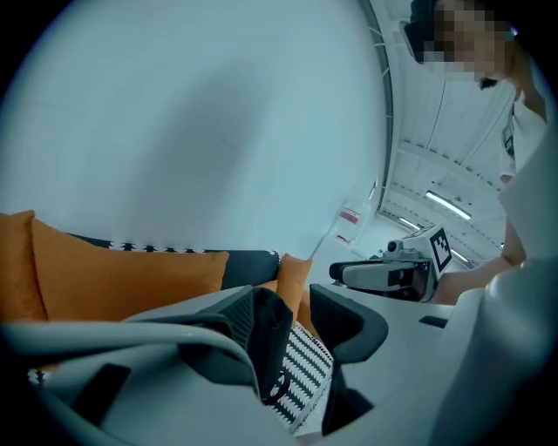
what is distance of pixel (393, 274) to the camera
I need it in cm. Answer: 12 centimetres.
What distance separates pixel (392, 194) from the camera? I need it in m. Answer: About 3.20 metres.
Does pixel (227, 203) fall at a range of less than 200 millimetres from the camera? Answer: nope
